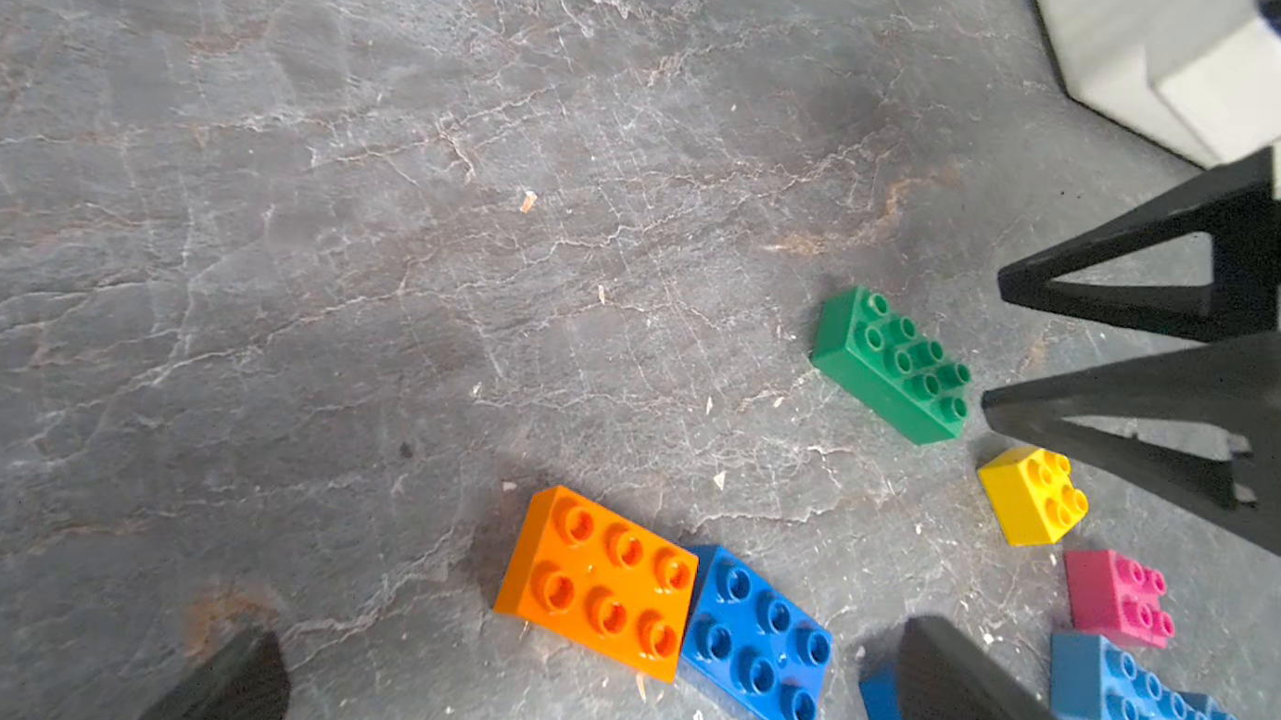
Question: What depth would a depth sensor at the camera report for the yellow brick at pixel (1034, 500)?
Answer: It's about 10.2 inches away.

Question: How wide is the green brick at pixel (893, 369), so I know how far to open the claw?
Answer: It measures about 1.4 inches.

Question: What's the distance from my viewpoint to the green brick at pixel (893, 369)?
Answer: Close to 9.6 inches.

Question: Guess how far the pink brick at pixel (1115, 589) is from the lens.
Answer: The depth is 10.4 inches.

